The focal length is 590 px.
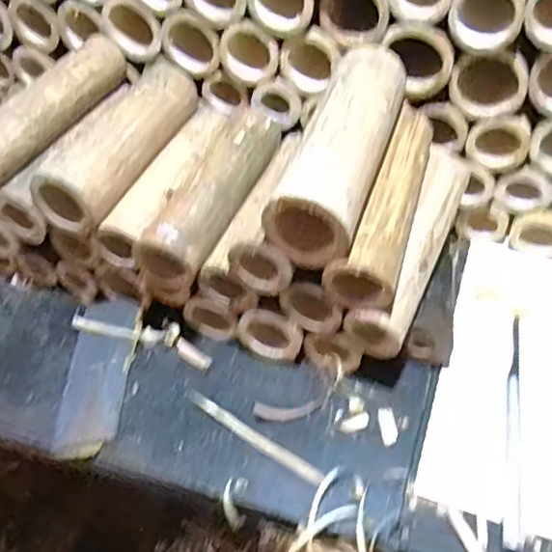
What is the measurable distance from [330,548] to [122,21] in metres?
0.475

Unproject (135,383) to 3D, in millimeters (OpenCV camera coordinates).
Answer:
(-113, 86, 472)

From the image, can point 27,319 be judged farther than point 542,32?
Yes

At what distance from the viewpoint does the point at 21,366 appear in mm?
493

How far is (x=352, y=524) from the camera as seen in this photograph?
38.8 centimetres

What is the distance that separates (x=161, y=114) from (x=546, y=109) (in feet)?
1.042

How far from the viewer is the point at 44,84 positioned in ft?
1.615

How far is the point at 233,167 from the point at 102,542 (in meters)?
0.762

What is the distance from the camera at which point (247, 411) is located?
44.5 cm

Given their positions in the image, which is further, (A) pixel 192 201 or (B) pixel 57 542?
(B) pixel 57 542

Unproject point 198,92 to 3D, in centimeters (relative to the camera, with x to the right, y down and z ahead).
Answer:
(-7.3, -17.4, 55.5)

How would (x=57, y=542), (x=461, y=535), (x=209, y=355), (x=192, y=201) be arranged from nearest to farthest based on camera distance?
(x=461, y=535), (x=192, y=201), (x=209, y=355), (x=57, y=542)

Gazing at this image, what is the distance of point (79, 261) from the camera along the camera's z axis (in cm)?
50.3

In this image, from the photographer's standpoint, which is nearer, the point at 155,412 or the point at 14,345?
the point at 155,412

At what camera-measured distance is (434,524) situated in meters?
0.390

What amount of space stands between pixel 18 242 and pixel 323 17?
31.8 cm

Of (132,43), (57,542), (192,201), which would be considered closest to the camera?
(192,201)

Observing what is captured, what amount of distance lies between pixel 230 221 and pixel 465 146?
21.2 cm

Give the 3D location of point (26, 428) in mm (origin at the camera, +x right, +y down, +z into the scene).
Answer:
(-192, 118, 452)

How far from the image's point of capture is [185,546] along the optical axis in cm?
88.3

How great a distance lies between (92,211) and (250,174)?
13.0 centimetres

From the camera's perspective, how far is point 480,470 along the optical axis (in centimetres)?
46.5

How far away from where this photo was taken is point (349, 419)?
17.20 inches
